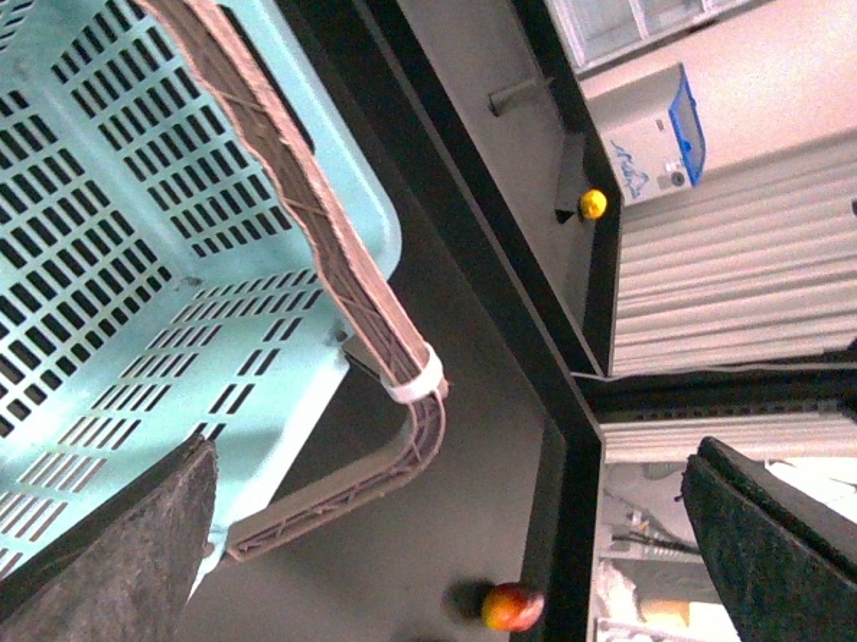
Along the gripper's forward direction, how far do the fingertips have left to the basket at (367, 217)? Tell me briefly.
=> 31.1 cm in the pointing direction.
In the photo, does the basket at (367, 217) appear to the left of the hand? Answer yes or no.
=> yes
